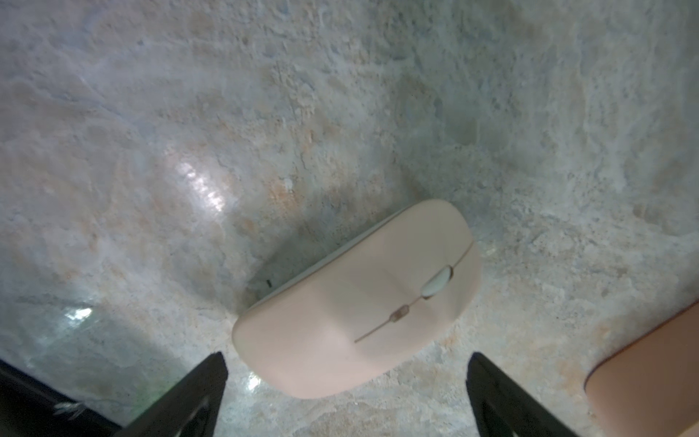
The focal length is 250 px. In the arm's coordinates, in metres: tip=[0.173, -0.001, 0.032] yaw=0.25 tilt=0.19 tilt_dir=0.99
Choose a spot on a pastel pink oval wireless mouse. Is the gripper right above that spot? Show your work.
Pastel pink oval wireless mouse: pixel (360, 303)
Going straight down, the gripper lands at: (343, 350)
Gap right in the picture ≈ 0.006 m
Gap up in the picture ≈ 0.021 m
Picture right, in the arm's axes = (cos(yaw), sin(yaw)) = (cos(0.25), sin(0.25)) = (0.969, 0.247)
Picture up, in the arm's axes = (-sin(yaw), cos(yaw)) = (-0.247, 0.969)
Move = gap right * picture right + gap up * picture up = 0.006 * (0.969, 0.247) + 0.021 * (-0.247, 0.969) = (0.001, 0.022) m
New position = tip + move = (0.173, -0.001) + (0.001, 0.022) = (0.174, 0.021) m
Distance to move = sqrt(0.001^2 + 0.022^2) = 0.022 m
Lined up (within 0.02 m)? 0.022 >= 0.02, so no
